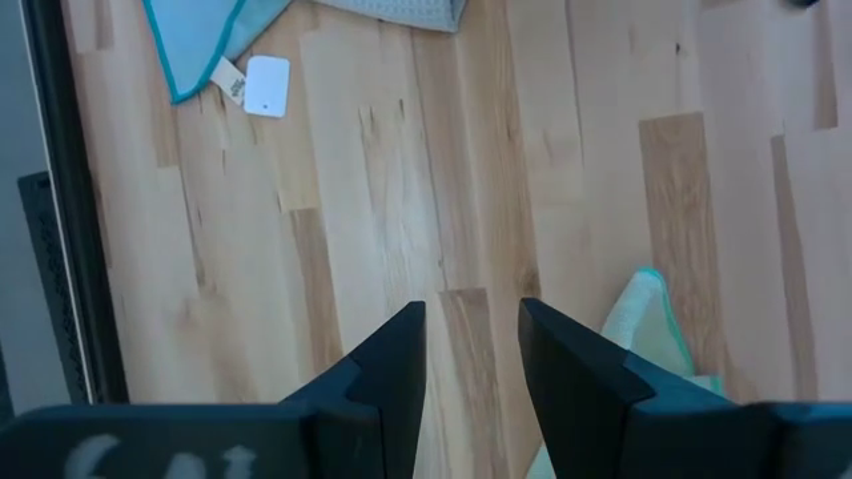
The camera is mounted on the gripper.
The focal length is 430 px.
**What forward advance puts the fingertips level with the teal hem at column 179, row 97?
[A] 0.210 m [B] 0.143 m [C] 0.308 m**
[C]

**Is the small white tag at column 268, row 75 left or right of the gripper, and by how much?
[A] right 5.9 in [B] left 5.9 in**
[B]

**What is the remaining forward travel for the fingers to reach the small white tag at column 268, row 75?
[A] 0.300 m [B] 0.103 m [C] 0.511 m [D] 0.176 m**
[A]

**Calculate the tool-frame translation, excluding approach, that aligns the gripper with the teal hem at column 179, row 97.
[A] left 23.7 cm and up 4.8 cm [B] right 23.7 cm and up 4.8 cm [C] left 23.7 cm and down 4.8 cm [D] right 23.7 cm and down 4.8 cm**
[A]

